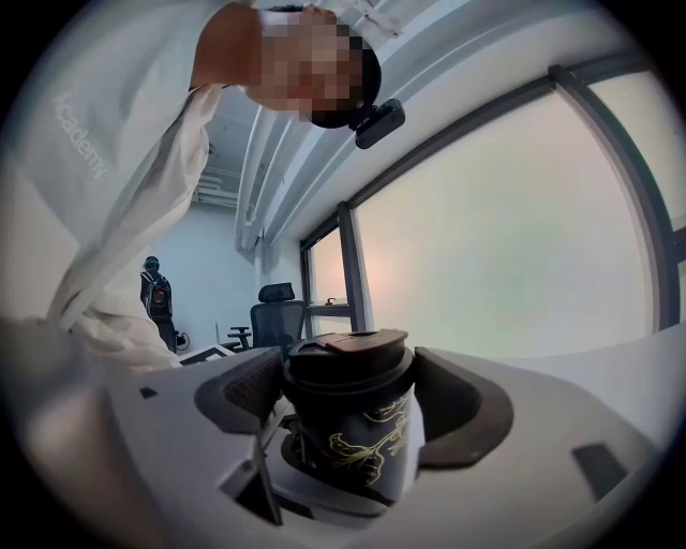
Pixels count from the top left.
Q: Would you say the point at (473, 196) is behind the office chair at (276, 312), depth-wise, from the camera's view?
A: no
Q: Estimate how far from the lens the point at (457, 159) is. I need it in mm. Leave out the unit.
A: 676
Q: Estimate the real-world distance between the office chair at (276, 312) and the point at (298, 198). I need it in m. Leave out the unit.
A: 1.099
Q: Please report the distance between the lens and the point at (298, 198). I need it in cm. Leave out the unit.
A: 149.4
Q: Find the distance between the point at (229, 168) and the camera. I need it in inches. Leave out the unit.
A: 75.2
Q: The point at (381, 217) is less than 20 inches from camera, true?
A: no
